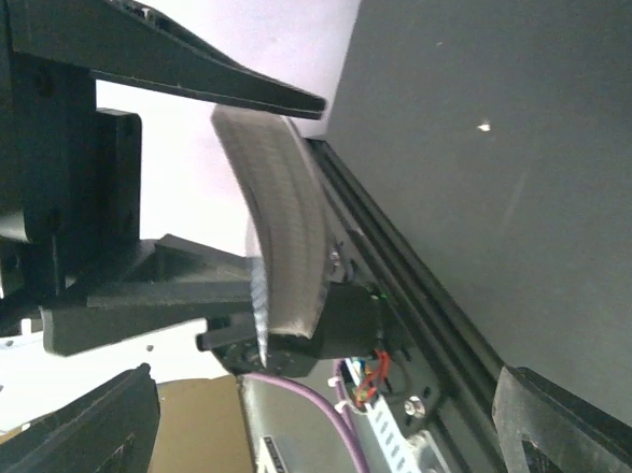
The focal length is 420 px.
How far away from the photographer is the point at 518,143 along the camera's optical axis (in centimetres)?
25.0

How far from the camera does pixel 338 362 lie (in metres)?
0.441

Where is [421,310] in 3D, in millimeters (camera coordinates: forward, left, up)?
(328, -82, -58)

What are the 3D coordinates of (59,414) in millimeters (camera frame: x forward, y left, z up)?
(68, 42, -29)

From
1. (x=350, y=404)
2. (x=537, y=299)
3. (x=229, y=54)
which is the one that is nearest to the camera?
(x=537, y=299)

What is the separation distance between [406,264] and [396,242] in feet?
0.083

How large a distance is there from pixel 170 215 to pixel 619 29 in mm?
542

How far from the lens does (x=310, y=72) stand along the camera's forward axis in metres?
0.548

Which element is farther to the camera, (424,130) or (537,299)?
(424,130)

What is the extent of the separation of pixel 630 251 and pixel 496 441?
0.141 metres

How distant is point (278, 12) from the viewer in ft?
1.629

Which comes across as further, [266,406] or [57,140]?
[266,406]

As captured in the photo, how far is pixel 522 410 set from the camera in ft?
0.265

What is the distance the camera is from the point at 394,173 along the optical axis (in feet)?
1.233

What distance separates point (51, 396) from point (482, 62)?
0.383 meters

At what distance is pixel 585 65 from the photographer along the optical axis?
21.3 centimetres

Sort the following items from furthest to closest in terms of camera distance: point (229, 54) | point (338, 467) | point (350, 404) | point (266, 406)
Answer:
point (266, 406), point (229, 54), point (338, 467), point (350, 404)

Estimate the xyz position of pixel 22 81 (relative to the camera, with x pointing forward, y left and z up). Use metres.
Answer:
(0.106, 0.074, 0.039)

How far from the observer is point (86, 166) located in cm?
14.0

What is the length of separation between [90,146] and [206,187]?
1.525 feet

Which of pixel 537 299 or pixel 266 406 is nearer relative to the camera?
pixel 537 299

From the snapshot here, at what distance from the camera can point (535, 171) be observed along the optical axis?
239 millimetres
